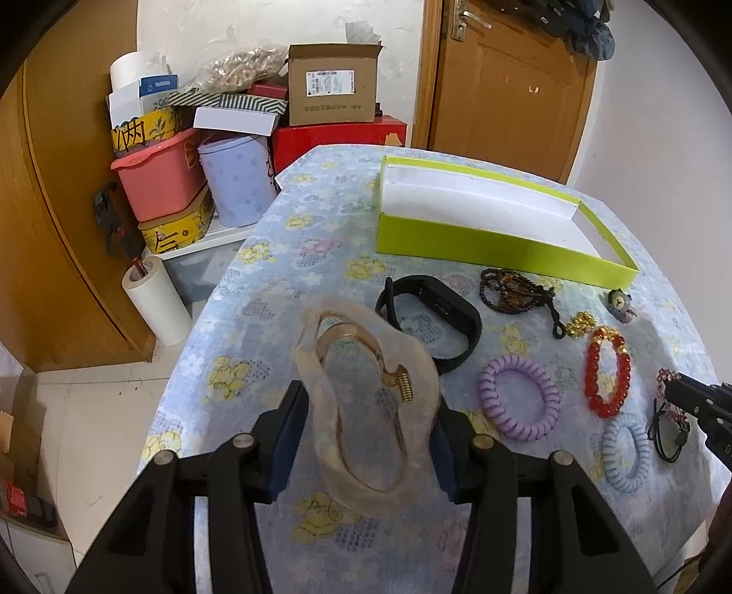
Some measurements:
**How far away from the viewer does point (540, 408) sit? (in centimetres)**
12.9 cm

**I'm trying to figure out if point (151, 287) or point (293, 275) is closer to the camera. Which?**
Point (293, 275)

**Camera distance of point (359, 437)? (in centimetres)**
12.1 cm

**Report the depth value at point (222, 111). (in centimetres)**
47.5 cm

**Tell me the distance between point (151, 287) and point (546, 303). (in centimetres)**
78.8 cm

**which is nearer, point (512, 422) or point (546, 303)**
Point (512, 422)

